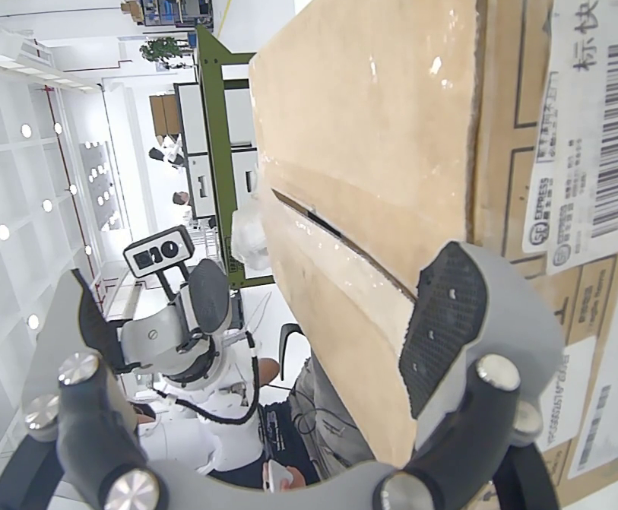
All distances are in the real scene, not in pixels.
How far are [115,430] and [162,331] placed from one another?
10.05 inches

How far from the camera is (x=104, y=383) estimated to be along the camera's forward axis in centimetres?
7.3

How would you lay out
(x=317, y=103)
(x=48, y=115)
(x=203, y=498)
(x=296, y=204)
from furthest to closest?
(x=48, y=115) > (x=296, y=204) > (x=317, y=103) > (x=203, y=498)

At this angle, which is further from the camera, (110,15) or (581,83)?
(110,15)

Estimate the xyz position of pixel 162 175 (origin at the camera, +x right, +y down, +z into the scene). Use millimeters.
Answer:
(-2622, -1389, 6182)

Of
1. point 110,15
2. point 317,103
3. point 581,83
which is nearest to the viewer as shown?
point 581,83

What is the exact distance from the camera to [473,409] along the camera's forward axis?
70 millimetres

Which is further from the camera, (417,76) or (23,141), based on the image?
(23,141)

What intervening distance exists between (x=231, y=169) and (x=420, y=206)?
89.3 centimetres

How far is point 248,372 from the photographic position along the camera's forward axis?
1.419ft

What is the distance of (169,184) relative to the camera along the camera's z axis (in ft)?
20.304

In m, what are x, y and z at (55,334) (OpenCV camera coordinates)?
(-0.065, 0.020, 0.086)

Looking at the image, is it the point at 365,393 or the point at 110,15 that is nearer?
the point at 365,393

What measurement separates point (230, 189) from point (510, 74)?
36.49 inches

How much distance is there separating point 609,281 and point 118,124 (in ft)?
23.881

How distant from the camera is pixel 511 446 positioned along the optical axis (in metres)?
0.077

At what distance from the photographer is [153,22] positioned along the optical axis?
491.2 centimetres

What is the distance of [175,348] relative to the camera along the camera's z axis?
29.9 cm

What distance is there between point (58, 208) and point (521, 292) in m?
7.591

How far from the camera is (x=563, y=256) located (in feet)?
0.362

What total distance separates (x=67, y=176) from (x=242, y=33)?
15.872 ft

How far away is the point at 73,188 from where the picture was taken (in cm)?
639.5

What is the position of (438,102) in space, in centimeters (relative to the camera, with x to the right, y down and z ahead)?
(3.6, -4.3, 10.2)
